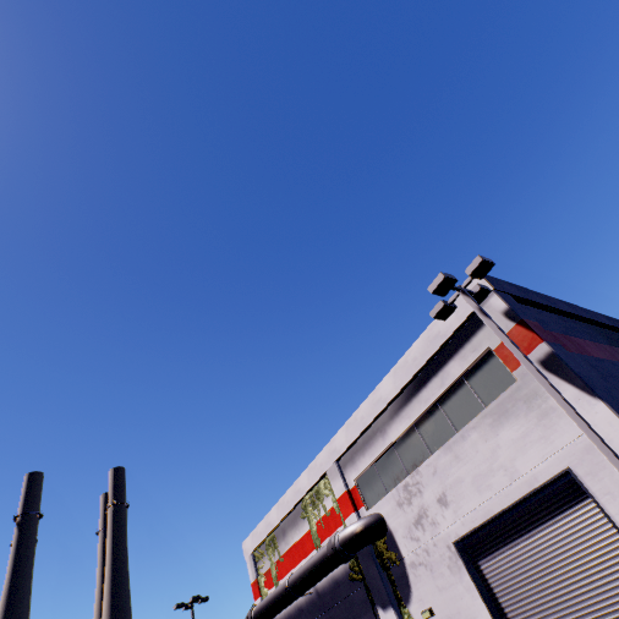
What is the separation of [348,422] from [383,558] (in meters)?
5.73

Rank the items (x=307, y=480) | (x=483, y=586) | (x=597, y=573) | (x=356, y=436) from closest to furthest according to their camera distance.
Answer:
(x=597, y=573), (x=483, y=586), (x=356, y=436), (x=307, y=480)

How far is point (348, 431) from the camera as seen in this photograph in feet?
60.2

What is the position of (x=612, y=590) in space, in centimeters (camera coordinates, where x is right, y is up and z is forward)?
(779, -726, 964)

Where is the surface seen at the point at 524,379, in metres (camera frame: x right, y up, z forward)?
(6.76, -2.27, 12.17)

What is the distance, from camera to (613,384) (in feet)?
40.6

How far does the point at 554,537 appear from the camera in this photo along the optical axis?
1092 centimetres

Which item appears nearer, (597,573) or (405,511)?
(597,573)

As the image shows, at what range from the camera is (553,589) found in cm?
1071

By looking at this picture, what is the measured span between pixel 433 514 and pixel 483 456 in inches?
124

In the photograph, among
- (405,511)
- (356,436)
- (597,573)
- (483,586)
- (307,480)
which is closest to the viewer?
(597,573)

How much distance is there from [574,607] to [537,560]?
1.26 meters

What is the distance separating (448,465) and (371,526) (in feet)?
14.9

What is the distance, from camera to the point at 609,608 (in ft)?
31.5

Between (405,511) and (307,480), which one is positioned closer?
(405,511)

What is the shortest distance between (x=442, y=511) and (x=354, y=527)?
410 cm

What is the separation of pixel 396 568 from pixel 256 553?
12.6 meters

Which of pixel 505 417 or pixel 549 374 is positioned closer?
pixel 549 374

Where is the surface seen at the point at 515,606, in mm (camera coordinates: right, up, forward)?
(6308, -9109, 11438)

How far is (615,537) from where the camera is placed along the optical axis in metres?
9.79

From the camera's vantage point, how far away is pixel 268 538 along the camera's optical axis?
23.1 m

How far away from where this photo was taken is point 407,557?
14.6m

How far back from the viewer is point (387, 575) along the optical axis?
15.2 m
